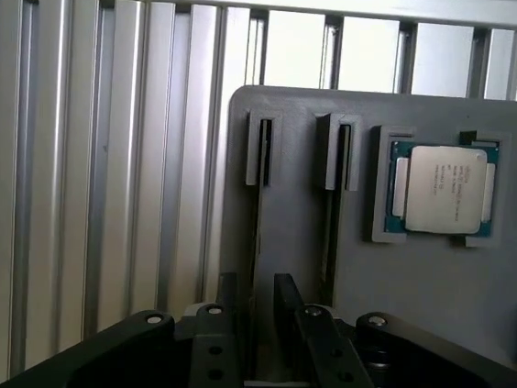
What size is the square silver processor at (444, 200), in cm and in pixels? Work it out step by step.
Actual span ≈ 4.2 cm
Edges: (441, 233), (450, 147)
Span in the image = √((450 - 441)² + (233 - 147)²) = 86 px
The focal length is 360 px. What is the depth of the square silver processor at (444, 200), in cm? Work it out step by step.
Depth = focal length · actual span / span in the image = 360 · 4.2 / 86 = 17.6 cm
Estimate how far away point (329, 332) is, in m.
0.09
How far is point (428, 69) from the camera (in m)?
0.19
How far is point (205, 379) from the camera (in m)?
0.07
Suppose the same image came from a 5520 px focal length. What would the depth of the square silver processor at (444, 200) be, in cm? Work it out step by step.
Depth = focal length · actual span / span in the image = 5520 · 4.2 / 86 = 269.6 cm
